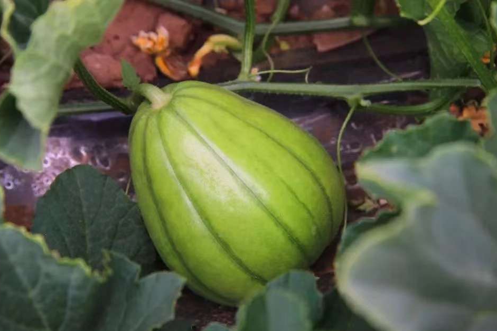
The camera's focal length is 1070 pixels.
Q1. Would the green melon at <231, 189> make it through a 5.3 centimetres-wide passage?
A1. No

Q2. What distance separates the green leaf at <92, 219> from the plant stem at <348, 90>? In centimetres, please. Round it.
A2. It comes to 21 centimetres.

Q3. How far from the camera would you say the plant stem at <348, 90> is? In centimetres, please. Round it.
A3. 78 centimetres or so.

